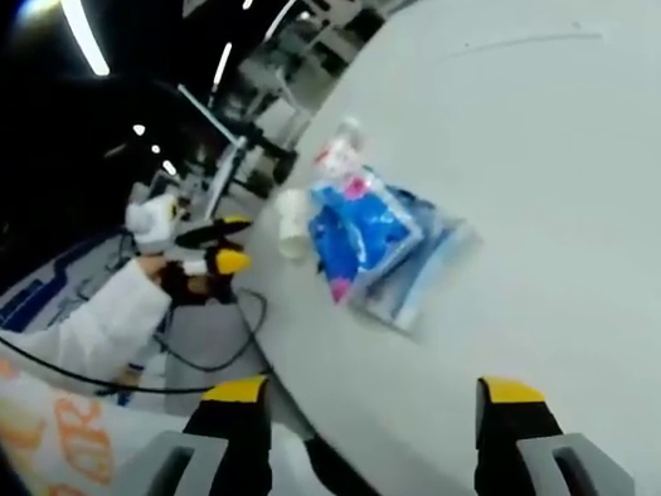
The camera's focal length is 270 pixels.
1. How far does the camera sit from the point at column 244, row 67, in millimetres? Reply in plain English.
Looking through the camera, the point at column 244, row 67 is about 3717mm away.
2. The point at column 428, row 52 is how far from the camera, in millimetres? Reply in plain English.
The z-distance from the camera to the point at column 428, row 52 is 387mm.
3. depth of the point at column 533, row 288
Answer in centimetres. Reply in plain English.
The distance between the lens and the point at column 533, row 288 is 14.1cm.
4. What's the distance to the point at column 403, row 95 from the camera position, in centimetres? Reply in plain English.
The point at column 403, row 95 has a depth from the camera of 38.6cm.
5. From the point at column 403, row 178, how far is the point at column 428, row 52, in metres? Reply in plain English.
Measured in 3D, the distance from the point at column 403, row 178 to the point at column 428, row 52 is 0.325m.
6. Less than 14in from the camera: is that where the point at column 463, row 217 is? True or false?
True.
